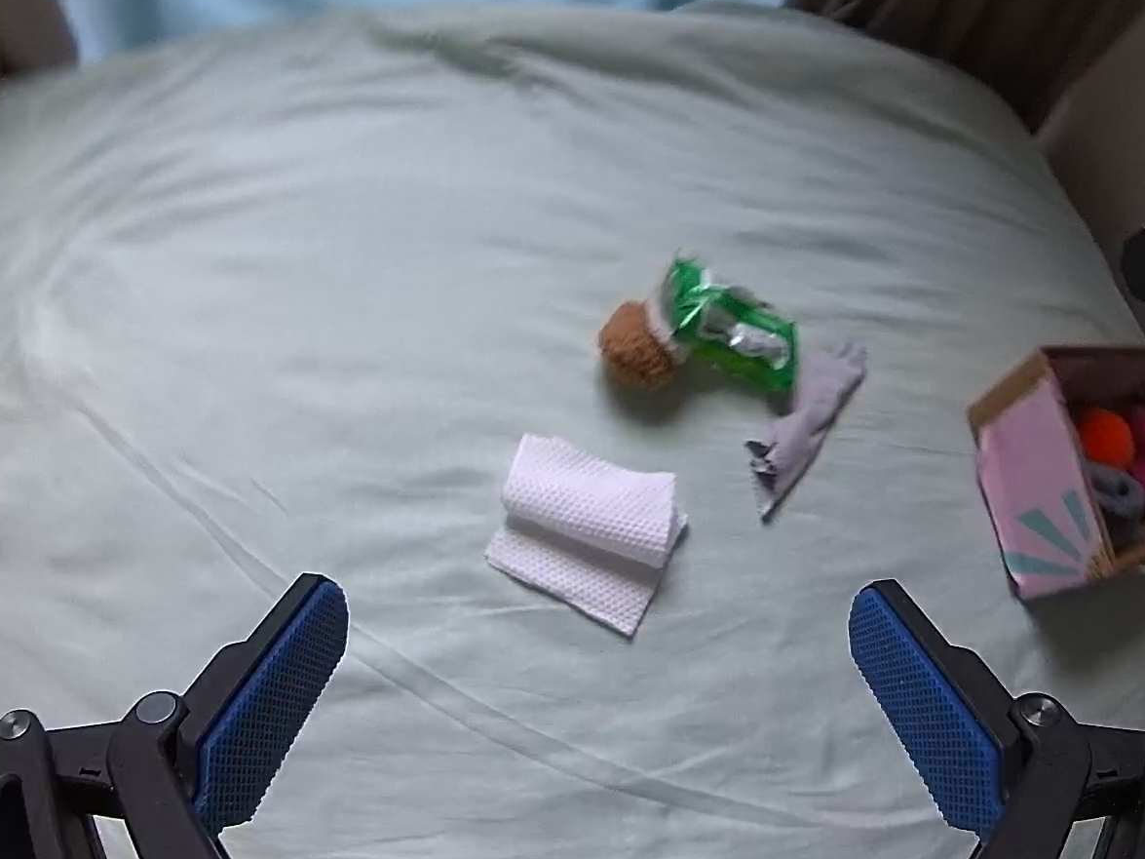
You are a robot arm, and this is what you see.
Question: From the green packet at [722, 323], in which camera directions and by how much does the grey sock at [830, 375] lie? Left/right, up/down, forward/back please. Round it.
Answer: right by 3 inches, down by 1 inch and forward by 1 inch

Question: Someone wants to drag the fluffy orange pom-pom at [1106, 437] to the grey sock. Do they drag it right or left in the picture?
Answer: left

